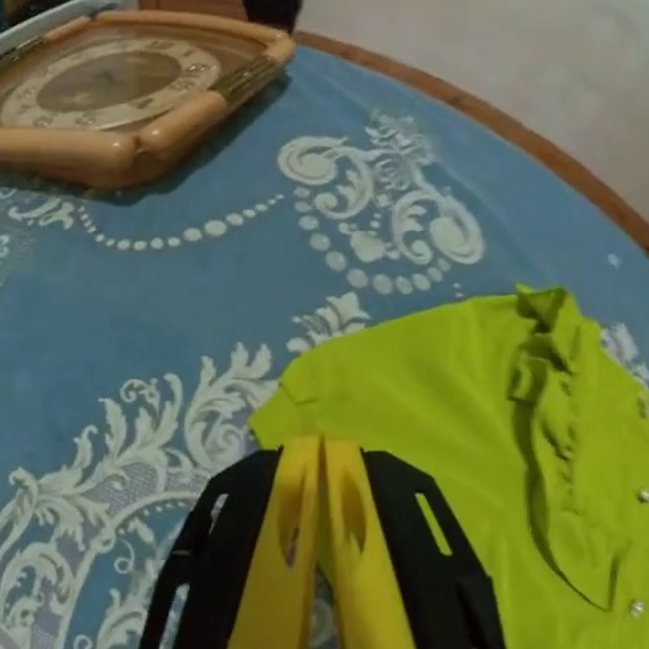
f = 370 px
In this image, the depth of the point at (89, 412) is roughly 265 millimetres.
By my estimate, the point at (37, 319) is 295 millimetres from the camera.
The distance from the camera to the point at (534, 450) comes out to 335 millimetres.
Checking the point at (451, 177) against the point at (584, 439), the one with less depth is the point at (584, 439).
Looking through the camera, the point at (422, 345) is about 355 millimetres away.
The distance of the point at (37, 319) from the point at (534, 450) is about 504 millimetres.
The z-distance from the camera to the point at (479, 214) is 531 millimetres.
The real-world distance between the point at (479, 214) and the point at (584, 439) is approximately 341 millimetres.
